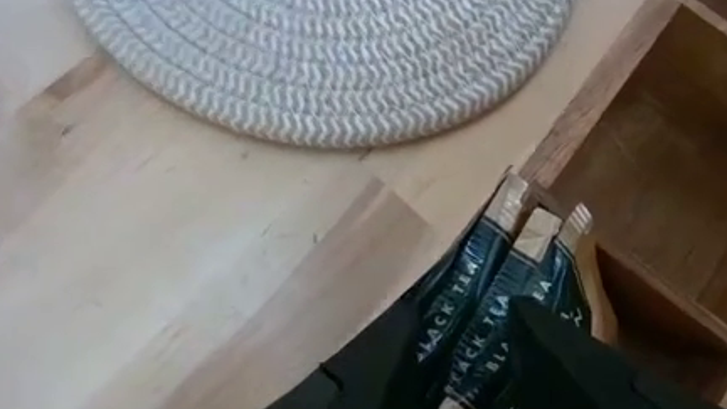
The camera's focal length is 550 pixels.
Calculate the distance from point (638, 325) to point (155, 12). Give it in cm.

18.2cm.

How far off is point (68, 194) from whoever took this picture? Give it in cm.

18.1cm.

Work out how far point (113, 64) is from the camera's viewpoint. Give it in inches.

7.6in.

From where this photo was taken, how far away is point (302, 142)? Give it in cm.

18.2cm.

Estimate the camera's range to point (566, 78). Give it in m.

0.195m.

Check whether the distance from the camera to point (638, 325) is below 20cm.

Yes.

